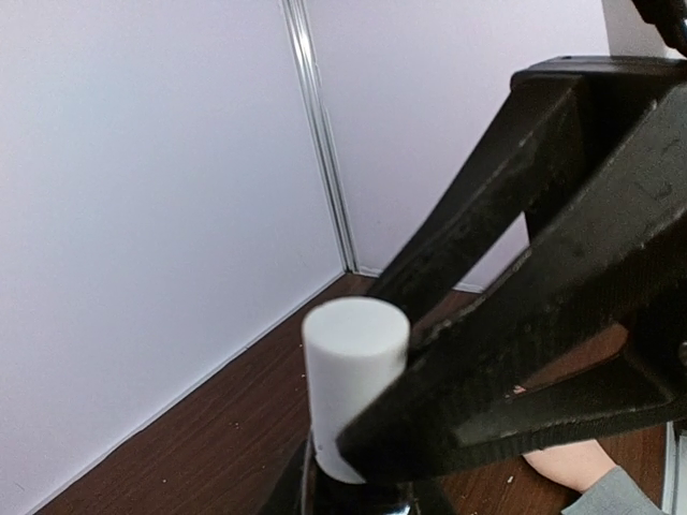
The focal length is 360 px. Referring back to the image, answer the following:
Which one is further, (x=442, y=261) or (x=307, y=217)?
(x=307, y=217)

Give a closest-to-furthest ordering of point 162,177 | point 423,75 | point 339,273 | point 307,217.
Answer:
1. point 162,177
2. point 423,75
3. point 307,217
4. point 339,273

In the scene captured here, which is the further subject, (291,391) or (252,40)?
(252,40)

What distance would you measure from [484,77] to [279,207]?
485 millimetres

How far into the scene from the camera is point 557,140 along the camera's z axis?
0.198 feet

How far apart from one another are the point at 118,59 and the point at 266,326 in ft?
1.963

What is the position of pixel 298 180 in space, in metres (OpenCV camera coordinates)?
(-0.121, -0.196, 0.787)

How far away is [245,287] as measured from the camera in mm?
702

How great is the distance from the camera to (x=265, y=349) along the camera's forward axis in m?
0.663

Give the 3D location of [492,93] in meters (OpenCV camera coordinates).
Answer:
(0.243, -0.306, 0.551)

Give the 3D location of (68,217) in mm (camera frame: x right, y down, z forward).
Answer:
(-425, -76, 420)

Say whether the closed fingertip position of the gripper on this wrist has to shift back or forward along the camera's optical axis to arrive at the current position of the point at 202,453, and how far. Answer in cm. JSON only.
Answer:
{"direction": "forward", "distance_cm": 35.5}

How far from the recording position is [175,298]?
583 mm

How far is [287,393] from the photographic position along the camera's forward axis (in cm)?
54.3

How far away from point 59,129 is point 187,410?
49.5 cm

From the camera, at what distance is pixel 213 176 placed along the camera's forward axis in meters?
0.617

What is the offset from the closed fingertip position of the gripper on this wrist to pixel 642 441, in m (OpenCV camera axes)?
(0.349, 0.157, 0.213)

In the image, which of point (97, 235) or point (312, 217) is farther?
point (312, 217)

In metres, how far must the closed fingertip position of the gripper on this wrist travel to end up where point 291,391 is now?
0.485

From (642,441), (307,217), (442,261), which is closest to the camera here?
(442,261)

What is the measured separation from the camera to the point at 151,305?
21.53 inches

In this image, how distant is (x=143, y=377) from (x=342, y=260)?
0.561 metres

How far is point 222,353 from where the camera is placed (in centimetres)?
67.0

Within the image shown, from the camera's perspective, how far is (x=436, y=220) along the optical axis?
0.065 metres

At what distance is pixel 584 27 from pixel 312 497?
0.659 m

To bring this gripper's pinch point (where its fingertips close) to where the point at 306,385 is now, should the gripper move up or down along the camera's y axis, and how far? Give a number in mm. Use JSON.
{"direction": "down", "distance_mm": 133}

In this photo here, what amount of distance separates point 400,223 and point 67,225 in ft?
2.143
